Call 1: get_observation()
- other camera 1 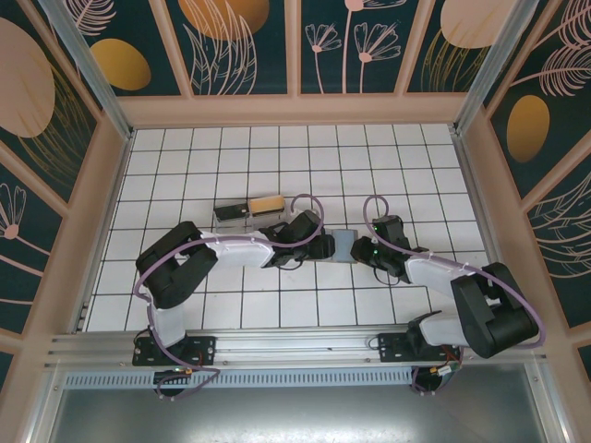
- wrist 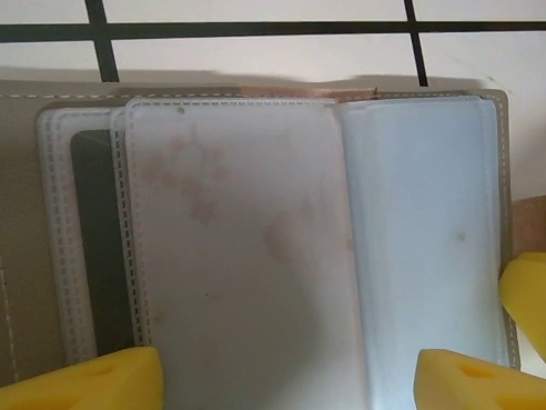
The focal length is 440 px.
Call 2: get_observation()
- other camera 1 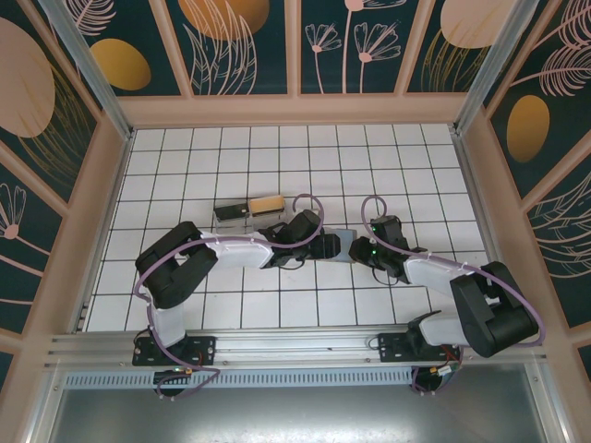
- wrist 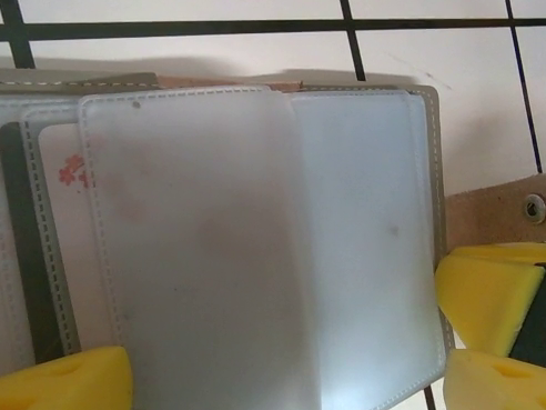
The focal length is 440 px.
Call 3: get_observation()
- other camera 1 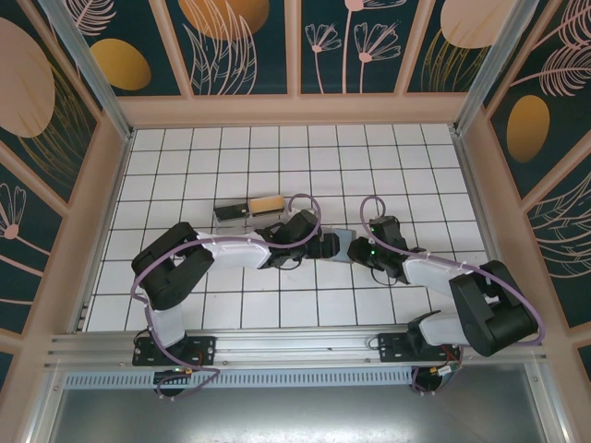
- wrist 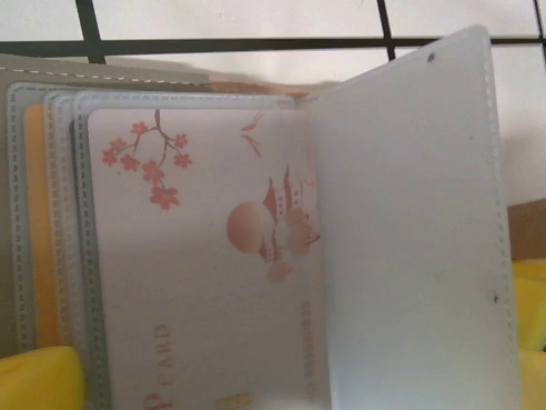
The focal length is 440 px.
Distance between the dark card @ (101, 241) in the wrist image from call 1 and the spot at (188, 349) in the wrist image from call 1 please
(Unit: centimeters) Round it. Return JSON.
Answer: {"value_cm": 3}
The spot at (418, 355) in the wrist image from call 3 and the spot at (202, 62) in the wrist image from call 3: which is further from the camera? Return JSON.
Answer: {"value": "spot at (202, 62) in the wrist image from call 3"}
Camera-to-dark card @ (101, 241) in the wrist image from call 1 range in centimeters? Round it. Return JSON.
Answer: {"value_cm": 9}
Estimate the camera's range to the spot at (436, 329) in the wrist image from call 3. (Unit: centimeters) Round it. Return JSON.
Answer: {"value_cm": 9}
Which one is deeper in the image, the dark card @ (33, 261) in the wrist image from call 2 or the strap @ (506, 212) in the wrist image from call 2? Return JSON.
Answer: {"value": "strap"}
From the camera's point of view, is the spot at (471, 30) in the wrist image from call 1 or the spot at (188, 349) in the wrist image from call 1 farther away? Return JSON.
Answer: {"value": "spot at (471, 30) in the wrist image from call 1"}
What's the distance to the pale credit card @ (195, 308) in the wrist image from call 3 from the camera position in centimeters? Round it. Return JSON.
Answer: {"value_cm": 10}
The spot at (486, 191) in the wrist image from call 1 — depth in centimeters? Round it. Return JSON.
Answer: {"value_cm": 14}
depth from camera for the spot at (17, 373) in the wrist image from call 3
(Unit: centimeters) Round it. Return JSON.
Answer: {"value_cm": 8}
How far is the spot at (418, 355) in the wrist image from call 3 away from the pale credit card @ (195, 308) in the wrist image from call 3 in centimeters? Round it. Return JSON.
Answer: {"value_cm": 5}
